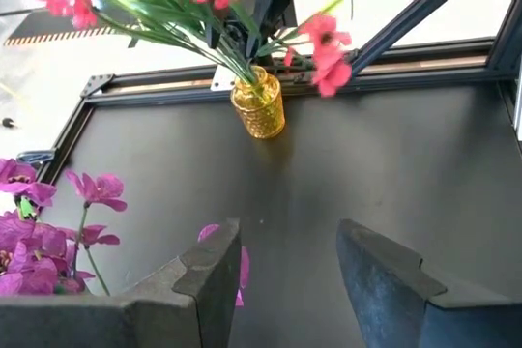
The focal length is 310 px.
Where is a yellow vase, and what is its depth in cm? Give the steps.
Position in the image: (255, 98)
Opposite edges: (238, 115), (281, 92)
Size in the image = √((281 − 238)² + (115 − 92)²) = 49 px
True size ≈ 6.9 cm
Depth = focal length × true size ÷ size in the image = 310 × 6.9 ÷ 49 = 43.7 cm
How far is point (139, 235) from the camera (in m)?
0.46
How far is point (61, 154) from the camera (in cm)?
58.5
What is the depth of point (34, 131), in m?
2.20
